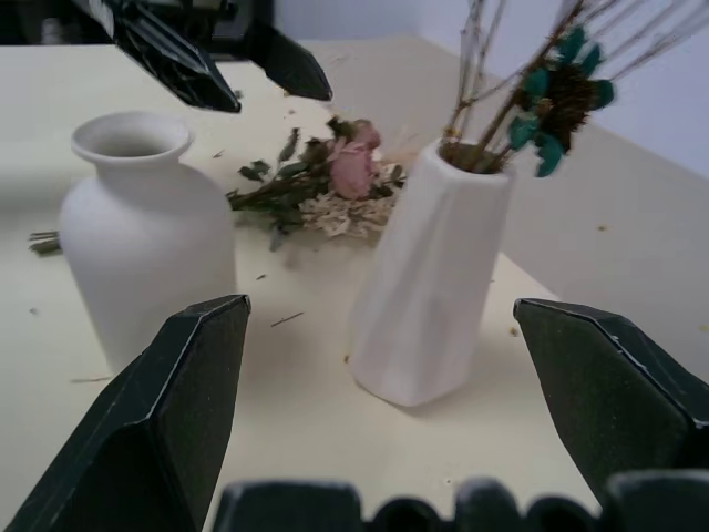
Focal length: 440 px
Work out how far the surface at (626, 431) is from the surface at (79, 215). About 20.0 centimetres
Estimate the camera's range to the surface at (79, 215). About 18.3 centimetres
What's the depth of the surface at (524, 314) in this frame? About 10.3 centimetres
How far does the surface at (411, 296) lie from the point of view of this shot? About 21.6 centimetres
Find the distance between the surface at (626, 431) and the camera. About 6.7 centimetres
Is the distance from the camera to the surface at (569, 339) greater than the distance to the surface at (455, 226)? No
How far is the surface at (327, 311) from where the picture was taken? About 31.0 centimetres
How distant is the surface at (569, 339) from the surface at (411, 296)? About 13.4 centimetres
